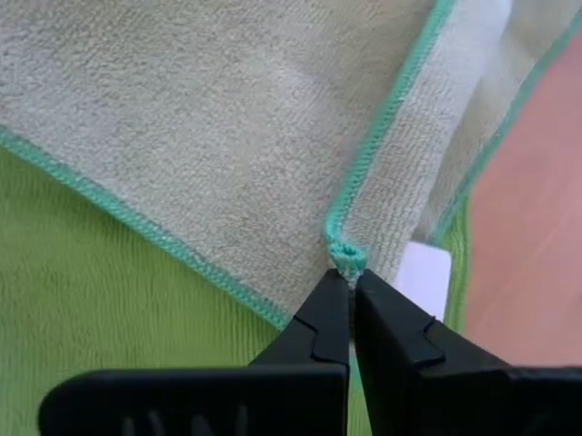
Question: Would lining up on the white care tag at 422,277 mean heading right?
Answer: Yes

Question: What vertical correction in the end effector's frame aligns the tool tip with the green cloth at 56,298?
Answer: 2.5 cm down

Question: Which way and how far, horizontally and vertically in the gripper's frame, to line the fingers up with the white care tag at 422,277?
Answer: 3.9 cm right, then 2.6 cm down

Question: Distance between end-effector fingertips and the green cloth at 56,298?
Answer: 11.7 cm

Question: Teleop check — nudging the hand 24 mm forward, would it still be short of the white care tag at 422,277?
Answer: Yes

